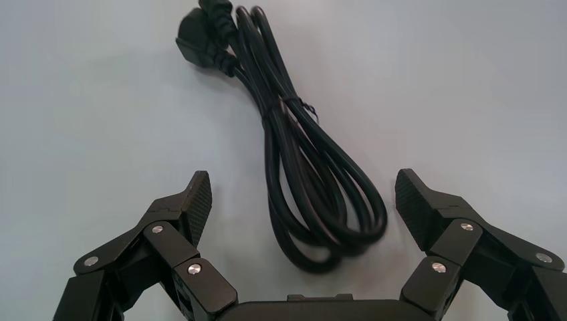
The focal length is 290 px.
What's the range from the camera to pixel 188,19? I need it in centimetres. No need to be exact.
20 cm

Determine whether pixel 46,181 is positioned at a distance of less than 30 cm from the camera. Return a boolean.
true

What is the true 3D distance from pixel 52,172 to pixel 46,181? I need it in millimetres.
7 mm

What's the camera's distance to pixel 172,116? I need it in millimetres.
206 mm

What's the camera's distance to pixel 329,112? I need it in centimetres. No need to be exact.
19 cm

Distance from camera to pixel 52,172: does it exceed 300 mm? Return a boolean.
false

